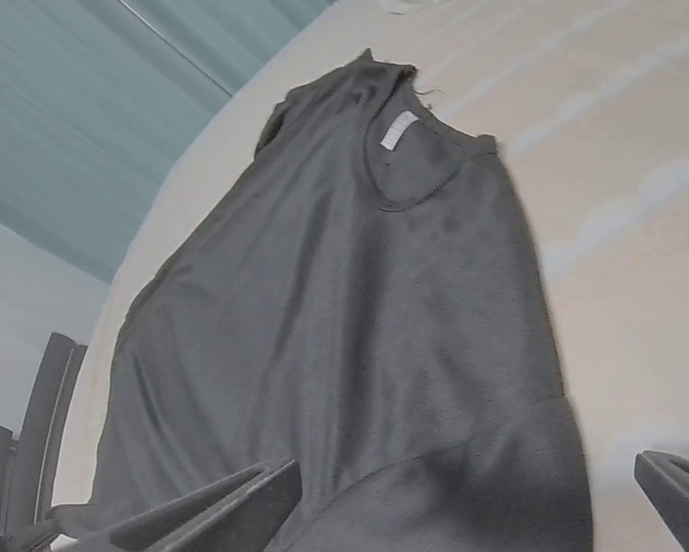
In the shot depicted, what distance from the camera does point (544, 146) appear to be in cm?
15.6

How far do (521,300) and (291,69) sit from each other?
0.808m

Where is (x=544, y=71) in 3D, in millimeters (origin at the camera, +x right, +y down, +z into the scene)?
(114, -128, 183)

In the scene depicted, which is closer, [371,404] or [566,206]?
[566,206]

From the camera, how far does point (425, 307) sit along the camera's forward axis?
161 mm

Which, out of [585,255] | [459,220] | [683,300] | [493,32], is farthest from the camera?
[493,32]

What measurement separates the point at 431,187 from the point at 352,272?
0.217 feet

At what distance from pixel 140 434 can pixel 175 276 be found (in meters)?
0.215

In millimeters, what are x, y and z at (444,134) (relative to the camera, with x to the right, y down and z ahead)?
(60, -92, 221)

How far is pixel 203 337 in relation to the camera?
0.338 meters

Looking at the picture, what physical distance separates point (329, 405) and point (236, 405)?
0.098m

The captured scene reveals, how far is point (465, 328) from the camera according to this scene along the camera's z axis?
0.139m

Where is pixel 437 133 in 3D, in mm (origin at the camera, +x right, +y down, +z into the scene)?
(57, -94, 228)

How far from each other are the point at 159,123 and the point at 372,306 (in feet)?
6.492

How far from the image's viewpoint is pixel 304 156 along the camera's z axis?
36.2 cm

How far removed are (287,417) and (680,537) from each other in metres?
0.181

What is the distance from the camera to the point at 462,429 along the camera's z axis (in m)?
0.117

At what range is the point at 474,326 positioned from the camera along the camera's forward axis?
13.6cm

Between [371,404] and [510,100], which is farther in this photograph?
[510,100]

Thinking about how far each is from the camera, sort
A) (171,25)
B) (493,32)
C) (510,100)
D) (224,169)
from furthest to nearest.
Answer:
(171,25) → (224,169) → (493,32) → (510,100)

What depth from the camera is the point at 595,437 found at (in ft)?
0.291

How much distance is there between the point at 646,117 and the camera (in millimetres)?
118

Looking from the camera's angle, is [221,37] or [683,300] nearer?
[683,300]
